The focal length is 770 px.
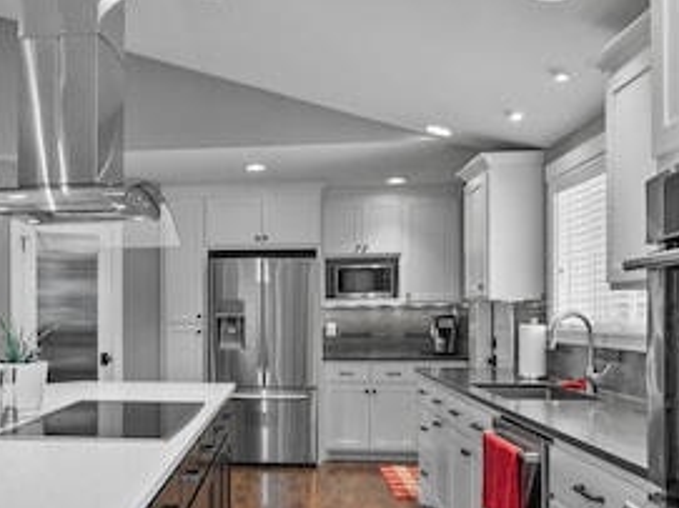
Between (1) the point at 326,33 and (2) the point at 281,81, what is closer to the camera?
(1) the point at 326,33

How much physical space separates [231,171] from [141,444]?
427 cm

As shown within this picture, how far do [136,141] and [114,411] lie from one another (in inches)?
116

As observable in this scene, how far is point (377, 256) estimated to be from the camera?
6857 mm

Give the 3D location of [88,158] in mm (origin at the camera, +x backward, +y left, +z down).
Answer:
(-2774, 935, -355)

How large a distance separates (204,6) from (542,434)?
108 inches

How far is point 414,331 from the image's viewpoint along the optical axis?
23.3ft

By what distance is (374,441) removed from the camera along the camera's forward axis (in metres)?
6.58

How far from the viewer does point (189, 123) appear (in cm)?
536

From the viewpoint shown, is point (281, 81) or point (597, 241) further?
point (281, 81)

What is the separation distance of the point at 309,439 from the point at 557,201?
110 inches

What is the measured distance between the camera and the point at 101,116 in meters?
2.83

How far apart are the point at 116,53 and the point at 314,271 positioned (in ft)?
11.8

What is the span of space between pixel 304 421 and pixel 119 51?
13.0 feet

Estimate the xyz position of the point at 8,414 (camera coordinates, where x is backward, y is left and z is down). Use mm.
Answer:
(-2541, 1170, 568)

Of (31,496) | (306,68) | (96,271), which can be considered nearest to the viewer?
(31,496)

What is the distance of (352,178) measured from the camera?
6655mm

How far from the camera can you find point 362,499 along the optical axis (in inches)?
207

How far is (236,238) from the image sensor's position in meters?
6.49

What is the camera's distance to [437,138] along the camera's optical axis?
5.56m

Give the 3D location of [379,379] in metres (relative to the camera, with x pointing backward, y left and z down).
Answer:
(-6.62, -0.31, 1.07)

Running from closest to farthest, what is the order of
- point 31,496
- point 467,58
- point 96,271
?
point 31,496 < point 467,58 < point 96,271

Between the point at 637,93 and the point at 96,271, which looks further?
the point at 96,271
